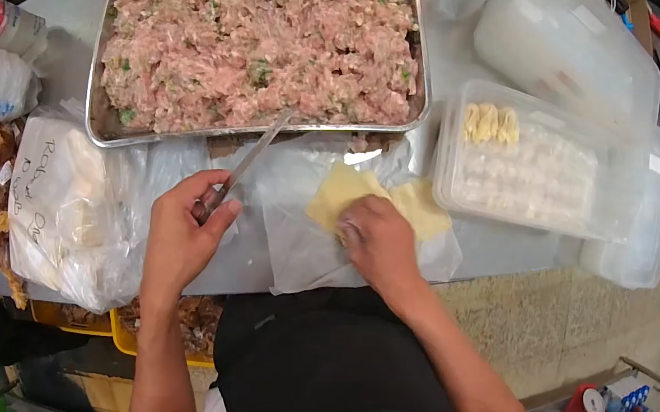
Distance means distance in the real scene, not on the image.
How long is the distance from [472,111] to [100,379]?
2084 mm

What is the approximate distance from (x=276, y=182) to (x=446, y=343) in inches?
12.20

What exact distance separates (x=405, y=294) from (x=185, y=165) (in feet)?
1.141

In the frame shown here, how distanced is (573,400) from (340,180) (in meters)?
1.823

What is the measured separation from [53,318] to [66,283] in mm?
1289

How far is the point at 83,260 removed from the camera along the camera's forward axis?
0.403m

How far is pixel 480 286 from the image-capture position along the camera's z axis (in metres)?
1.480

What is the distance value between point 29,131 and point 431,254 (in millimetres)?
677

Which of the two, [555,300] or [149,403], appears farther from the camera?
[555,300]

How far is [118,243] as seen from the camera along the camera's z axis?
0.390 m

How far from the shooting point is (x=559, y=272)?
152.1cm

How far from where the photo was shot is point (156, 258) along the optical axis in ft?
0.899

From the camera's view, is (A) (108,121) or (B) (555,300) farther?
(B) (555,300)

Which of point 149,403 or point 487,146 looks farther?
point 487,146

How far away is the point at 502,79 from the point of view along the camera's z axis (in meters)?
0.511

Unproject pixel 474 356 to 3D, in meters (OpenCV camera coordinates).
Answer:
(0.168, 0.172, 0.344)

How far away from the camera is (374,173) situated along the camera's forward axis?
488mm

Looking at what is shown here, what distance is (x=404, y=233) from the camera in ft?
1.219

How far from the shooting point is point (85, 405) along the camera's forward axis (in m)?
1.396

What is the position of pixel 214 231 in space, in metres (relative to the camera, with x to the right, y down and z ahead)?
(-0.105, 0.023, 0.301)

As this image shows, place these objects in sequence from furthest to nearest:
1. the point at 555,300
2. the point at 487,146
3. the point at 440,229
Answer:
the point at 555,300 > the point at 440,229 > the point at 487,146

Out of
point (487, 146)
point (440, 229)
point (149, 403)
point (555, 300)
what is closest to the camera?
point (149, 403)

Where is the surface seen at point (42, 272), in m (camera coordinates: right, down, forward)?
(-0.456, 0.094, 0.396)
